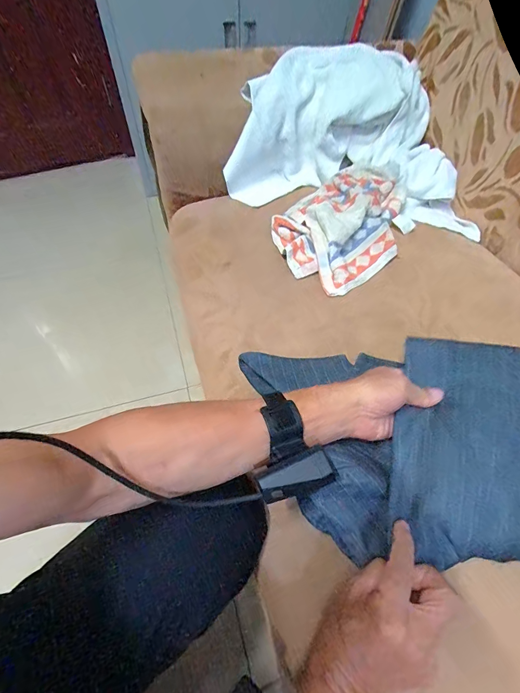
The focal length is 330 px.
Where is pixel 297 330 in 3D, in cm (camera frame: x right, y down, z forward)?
(6.1, -2.6, 54.4)

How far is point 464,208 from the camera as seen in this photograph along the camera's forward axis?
30.19 inches

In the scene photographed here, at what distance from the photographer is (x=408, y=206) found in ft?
2.416

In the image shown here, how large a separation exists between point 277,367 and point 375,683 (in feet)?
1.052

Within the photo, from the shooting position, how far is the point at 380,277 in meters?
0.606

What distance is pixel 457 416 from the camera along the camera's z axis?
1.186ft

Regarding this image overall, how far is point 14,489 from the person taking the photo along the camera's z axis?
0.687 ft

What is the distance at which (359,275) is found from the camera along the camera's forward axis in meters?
0.597

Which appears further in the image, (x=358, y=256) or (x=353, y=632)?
(x=358, y=256)

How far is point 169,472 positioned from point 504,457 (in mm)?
333

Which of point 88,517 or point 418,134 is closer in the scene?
point 88,517

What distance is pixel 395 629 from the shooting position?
0.251m

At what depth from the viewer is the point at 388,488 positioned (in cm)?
34.5

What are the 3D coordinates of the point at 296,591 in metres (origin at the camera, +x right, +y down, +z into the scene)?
(0.041, 0.277, 0.370)

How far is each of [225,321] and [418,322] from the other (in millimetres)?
324

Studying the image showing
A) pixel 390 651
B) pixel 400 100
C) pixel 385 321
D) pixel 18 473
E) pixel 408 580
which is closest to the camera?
pixel 18 473

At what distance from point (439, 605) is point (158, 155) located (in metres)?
0.840

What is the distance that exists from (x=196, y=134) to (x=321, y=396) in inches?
30.51

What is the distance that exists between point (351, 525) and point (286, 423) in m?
0.124

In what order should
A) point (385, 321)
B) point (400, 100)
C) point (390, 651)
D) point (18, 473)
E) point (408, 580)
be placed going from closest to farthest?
point (18, 473) < point (390, 651) < point (408, 580) < point (385, 321) < point (400, 100)

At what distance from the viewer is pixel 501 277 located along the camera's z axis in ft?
2.003

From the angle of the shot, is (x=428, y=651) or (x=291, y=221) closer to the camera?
(x=428, y=651)

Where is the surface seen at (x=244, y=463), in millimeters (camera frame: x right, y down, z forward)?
(-14, 114, 322)
